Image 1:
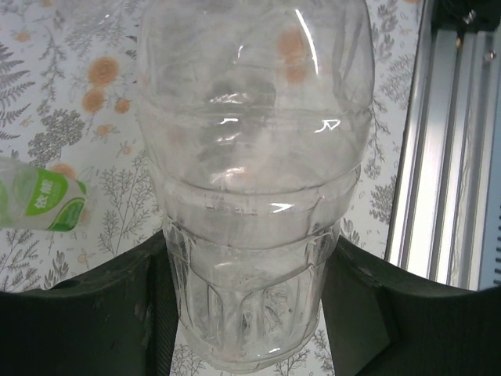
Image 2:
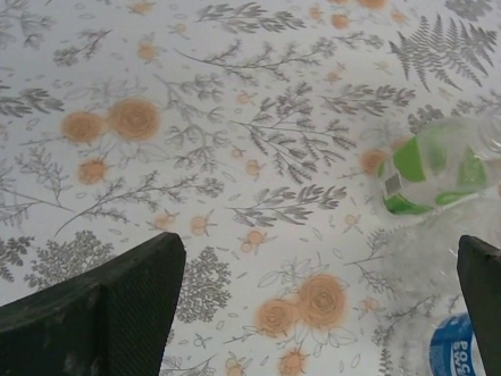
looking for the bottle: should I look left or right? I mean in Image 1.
Left
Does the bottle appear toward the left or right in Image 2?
Right
